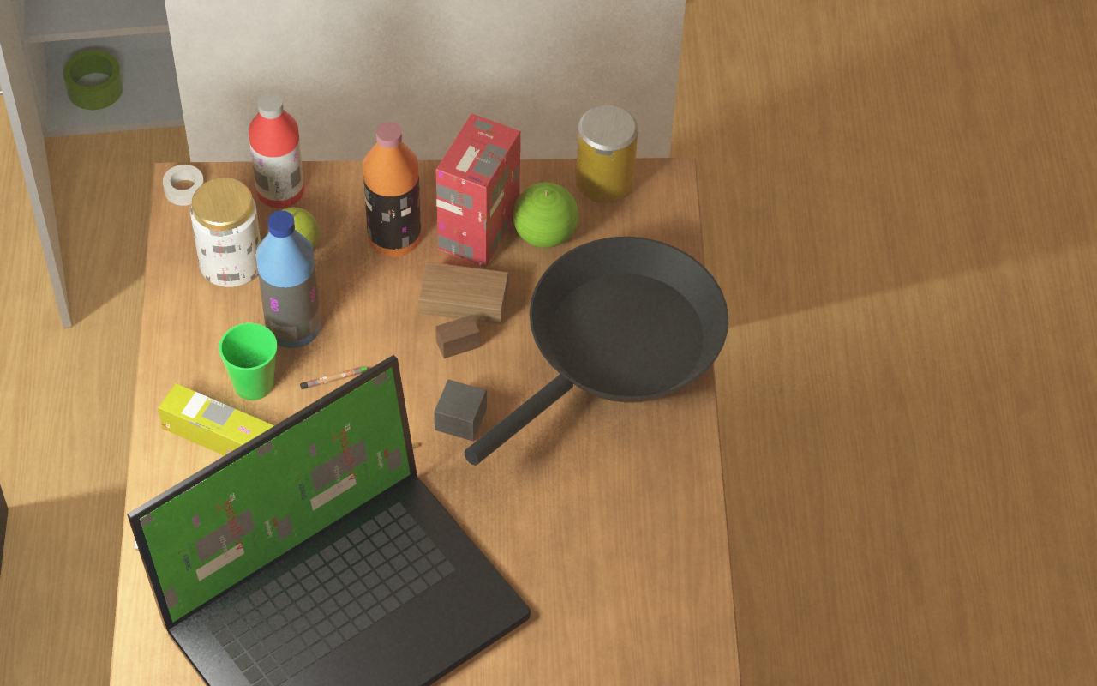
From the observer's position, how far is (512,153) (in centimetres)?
278.9

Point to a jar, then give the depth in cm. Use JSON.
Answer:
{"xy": [225, 231], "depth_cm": 274.9}

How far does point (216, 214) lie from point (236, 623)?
501mm

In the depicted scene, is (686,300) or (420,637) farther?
(686,300)

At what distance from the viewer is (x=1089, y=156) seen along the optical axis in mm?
4127

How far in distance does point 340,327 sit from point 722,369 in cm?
117.1

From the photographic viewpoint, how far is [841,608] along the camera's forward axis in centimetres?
359.0

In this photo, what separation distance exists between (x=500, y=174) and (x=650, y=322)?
26.0 cm

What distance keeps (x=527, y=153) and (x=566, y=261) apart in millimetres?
647

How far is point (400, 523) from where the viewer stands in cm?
263.8

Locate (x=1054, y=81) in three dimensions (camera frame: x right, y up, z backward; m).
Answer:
(0.927, 0.480, -4.228)

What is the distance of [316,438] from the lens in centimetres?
251.5

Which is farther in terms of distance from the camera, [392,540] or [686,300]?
[686,300]

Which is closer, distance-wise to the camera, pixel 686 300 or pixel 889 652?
pixel 686 300

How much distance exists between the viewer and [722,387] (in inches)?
150.51

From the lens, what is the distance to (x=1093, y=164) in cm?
411.7

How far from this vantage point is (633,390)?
9.058ft

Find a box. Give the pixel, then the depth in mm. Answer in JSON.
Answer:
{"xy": [477, 189], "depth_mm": 2747}

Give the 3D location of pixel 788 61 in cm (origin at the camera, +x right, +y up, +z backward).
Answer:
(44.0, 51.7, -424.1)
